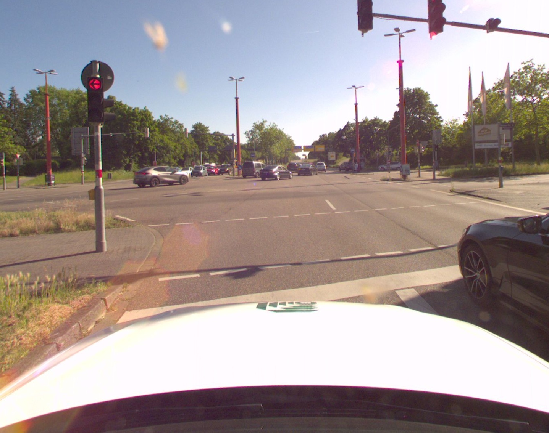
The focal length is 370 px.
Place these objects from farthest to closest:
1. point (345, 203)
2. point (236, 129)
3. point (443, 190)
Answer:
point (236, 129), point (443, 190), point (345, 203)

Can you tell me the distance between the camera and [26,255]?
6851mm

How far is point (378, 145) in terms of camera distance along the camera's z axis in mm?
72889

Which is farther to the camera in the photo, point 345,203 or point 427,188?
point 427,188

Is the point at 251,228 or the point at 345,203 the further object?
the point at 345,203

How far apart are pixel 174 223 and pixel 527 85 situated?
1501 inches

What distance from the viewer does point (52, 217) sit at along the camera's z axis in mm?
9744

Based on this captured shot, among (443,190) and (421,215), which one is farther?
(443,190)

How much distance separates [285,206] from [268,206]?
0.62 metres

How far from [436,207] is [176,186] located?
20.4 meters

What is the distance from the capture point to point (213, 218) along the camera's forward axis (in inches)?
433

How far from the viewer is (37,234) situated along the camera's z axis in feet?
30.6

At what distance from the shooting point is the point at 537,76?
32.6m

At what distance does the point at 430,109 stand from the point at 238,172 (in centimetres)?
3999

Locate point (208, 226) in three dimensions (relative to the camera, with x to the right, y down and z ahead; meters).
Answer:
(-1.65, 0.22, 9.53)

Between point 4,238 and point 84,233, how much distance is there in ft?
5.72

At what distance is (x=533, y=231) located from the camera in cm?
309

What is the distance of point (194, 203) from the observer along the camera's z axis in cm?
1522

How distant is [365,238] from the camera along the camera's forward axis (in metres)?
7.72

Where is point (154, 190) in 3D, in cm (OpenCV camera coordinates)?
(-779, -172, 2426)

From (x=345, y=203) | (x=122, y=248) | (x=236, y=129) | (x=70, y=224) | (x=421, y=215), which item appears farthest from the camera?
(x=236, y=129)

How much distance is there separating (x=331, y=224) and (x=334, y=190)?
35.4ft

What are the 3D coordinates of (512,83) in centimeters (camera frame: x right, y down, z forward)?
(2164, -1185, 3178)
